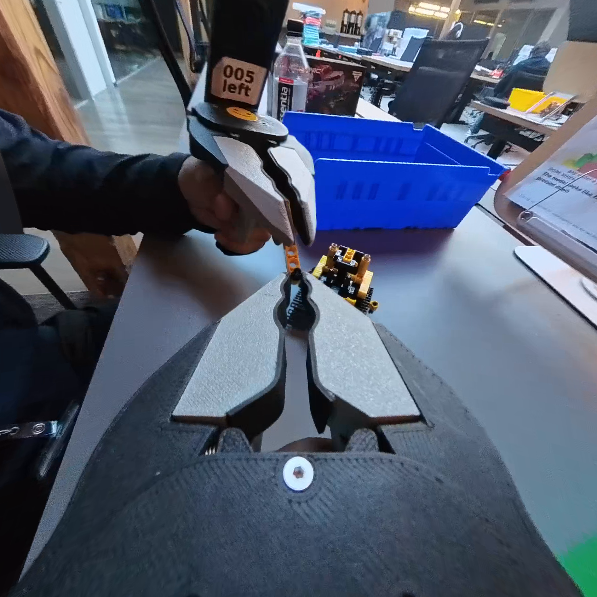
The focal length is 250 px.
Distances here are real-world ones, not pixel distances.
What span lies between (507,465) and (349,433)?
8.00 inches

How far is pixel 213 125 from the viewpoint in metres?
0.18

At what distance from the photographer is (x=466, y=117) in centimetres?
440.8

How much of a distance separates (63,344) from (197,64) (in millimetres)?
4164

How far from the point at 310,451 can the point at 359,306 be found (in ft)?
0.43

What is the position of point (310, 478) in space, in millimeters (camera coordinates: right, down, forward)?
(2, 36, 50)

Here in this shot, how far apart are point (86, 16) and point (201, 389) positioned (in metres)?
5.70

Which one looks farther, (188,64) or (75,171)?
(188,64)

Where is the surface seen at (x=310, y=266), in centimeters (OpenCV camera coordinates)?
(1.6, -4.0, 32.2)

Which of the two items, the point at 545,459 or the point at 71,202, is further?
the point at 71,202

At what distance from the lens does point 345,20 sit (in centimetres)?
484.7

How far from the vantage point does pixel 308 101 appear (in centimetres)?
74.8

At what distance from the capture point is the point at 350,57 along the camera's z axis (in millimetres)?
3447

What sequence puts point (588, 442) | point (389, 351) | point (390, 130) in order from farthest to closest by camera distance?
point (390, 130)
point (588, 442)
point (389, 351)

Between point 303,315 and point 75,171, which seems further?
point 75,171

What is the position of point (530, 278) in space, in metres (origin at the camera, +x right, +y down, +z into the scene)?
(0.326, -0.027, 0.358)

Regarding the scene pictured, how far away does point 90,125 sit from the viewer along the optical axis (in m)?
2.66

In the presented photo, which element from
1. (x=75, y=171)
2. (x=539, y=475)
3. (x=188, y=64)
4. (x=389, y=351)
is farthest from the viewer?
(x=188, y=64)

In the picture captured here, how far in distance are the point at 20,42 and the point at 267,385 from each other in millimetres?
1052

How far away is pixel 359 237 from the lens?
0.38 meters

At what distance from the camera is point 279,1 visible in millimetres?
164

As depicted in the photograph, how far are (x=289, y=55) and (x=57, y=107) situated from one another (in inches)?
27.78

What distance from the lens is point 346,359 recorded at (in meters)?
0.08
